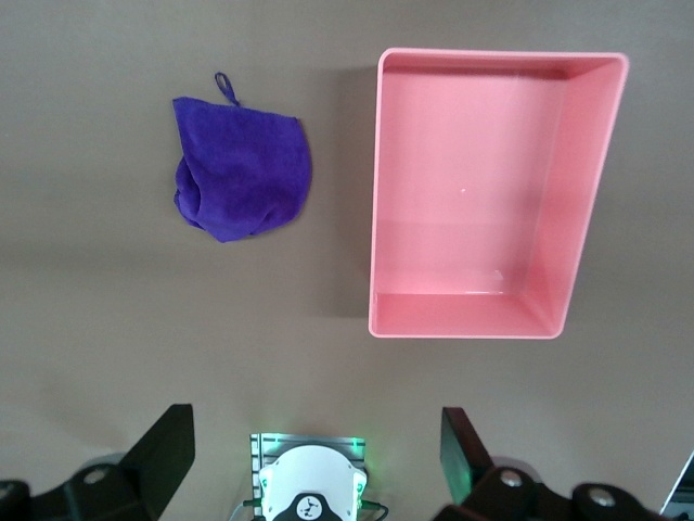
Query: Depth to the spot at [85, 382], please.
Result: 66.6 cm.
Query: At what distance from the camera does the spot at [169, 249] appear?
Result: 57.9 cm.
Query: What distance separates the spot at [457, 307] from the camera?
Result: 57.4 cm.
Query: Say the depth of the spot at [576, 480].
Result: 75.1 cm.
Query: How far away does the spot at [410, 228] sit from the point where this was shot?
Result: 56.7 cm.
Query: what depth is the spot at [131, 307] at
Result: 61.4 cm.
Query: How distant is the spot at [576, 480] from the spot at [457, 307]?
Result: 45.9 cm.
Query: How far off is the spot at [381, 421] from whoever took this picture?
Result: 69.9 cm.
